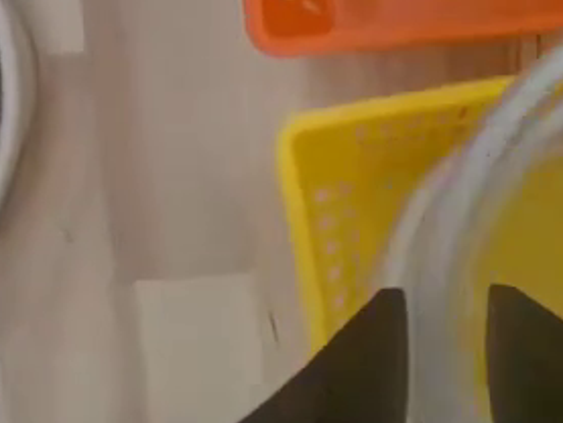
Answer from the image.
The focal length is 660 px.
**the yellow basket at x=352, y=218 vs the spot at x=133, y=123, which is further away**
spot at x=133, y=123

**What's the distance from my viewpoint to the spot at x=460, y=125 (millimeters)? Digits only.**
175

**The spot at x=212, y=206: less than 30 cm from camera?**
yes

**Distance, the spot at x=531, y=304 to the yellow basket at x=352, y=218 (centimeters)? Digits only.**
10.9

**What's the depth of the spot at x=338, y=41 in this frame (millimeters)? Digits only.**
159

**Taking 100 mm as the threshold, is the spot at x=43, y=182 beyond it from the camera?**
yes

